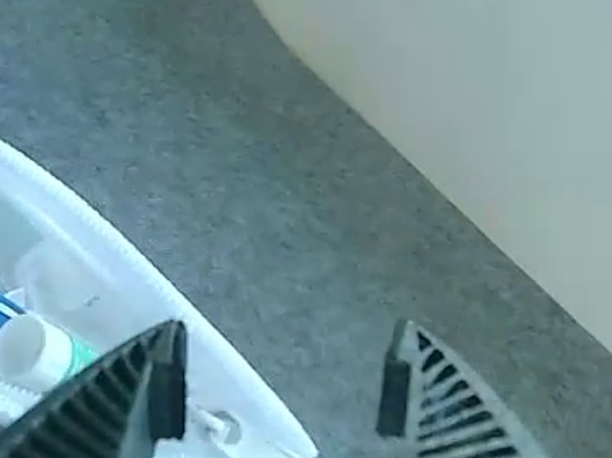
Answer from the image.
depth from camera for the surface at (353, 56)
In inches, please.
23.4 in
Depth estimate for the tube at (36, 351), please. In inches, please.
7.8 in
Say the depth of the surface at (377, 57). In inches, please.
22.7 in
distance from camera to the surface at (461, 323)? In inches, please.
17.7 in
Need depth of the surface at (573, 193) from the camera. In inches, please.
18.8 in
Depth to the surface at (49, 442), please. In inches, please.
3.6 in
Has the surface at (526, 294) got more than 40 in of space between it and the camera? Return a boolean.
false
How much is the distance from the surface at (526, 294) to the tube at (36, 351)? In inches, please.
14.4 in
